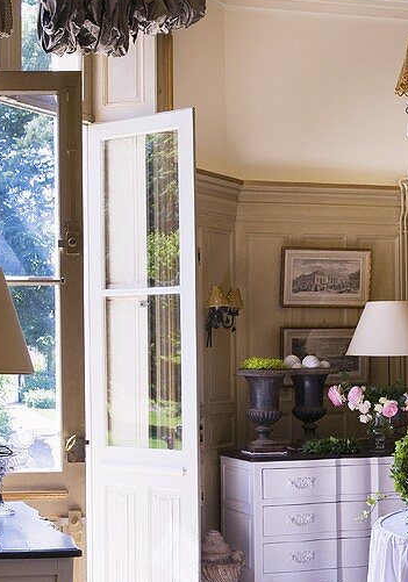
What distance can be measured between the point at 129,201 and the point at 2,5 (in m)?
1.46

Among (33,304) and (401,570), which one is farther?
(33,304)

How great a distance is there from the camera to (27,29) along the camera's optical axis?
5.75m

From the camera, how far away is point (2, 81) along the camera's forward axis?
199 inches

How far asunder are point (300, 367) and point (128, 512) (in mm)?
1267

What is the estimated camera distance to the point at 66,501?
5228 mm

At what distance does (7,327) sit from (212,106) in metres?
3.49

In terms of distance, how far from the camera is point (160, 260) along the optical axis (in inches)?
226

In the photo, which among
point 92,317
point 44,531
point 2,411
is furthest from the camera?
point 92,317

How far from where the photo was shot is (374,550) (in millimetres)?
4383

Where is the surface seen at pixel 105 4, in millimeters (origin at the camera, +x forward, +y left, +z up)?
(5326, 462, 1347)

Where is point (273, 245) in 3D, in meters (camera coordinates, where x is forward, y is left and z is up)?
(6.81, -0.42, 0.27)

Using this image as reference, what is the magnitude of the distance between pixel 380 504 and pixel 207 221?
6.07 feet

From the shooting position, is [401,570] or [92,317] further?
[92,317]

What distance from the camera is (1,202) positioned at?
505 centimetres

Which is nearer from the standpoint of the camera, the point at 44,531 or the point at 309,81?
the point at 44,531

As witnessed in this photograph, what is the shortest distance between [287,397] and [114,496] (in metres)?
1.28

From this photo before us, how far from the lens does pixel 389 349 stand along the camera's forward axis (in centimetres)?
631

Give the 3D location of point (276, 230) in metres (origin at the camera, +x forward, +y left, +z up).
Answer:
(6.81, -0.44, 0.37)

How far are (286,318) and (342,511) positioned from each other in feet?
4.04

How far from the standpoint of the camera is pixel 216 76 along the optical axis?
21.8 feet

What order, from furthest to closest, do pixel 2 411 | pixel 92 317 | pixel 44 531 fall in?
pixel 92 317 → pixel 2 411 → pixel 44 531

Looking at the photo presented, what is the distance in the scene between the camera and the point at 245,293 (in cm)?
672
